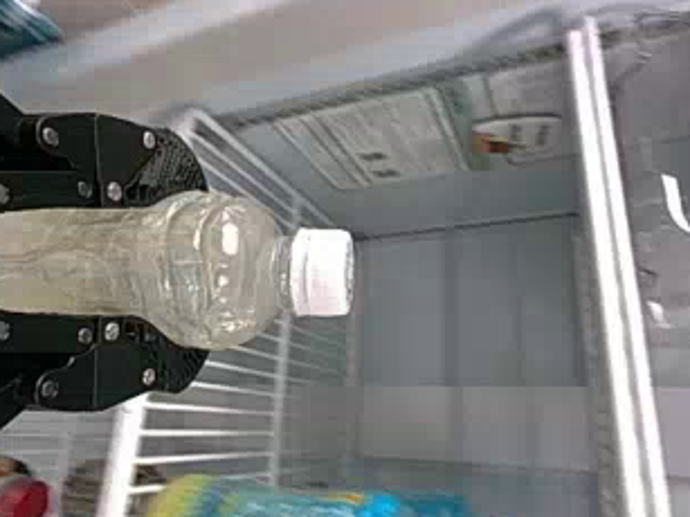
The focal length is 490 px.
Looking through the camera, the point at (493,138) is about 40 centimetres away.
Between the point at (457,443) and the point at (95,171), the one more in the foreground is the point at (95,171).
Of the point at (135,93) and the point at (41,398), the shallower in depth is the point at (41,398).
